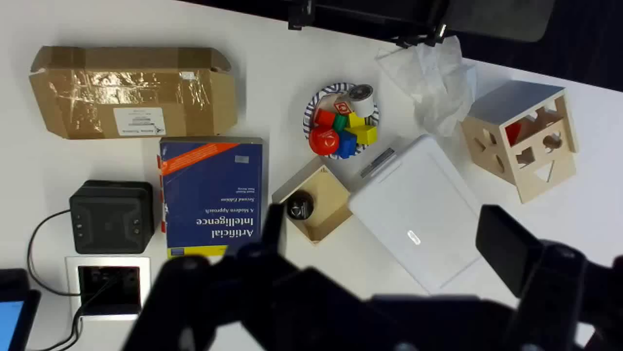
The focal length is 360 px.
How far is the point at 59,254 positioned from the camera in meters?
0.73

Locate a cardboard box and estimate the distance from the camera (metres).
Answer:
[141,97], 0.595 metres

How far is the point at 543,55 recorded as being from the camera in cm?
169.1

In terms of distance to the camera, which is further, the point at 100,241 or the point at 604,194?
the point at 604,194

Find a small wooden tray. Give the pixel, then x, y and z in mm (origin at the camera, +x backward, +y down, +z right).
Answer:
(331,197), at (-782, 44, 39)

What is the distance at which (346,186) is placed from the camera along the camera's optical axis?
2.574 ft

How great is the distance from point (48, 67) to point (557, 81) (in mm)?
969

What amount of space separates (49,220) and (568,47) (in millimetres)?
2117

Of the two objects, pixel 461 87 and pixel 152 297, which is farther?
pixel 461 87

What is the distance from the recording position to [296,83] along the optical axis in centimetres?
69.2

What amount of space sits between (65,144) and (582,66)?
6.996 ft

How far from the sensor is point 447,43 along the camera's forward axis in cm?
70.4

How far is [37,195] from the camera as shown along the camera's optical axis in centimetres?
68.1

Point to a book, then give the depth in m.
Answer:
(211,195), 0.695 m

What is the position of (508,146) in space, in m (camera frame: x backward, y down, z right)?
(-0.660, -0.057, 0.360)

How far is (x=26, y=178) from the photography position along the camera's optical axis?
667 mm

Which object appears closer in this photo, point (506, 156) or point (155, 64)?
point (155, 64)

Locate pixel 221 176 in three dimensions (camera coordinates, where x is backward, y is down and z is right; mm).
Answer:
(-685, -1, -178)

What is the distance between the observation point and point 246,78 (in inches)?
26.51

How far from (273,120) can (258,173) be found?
10.9cm
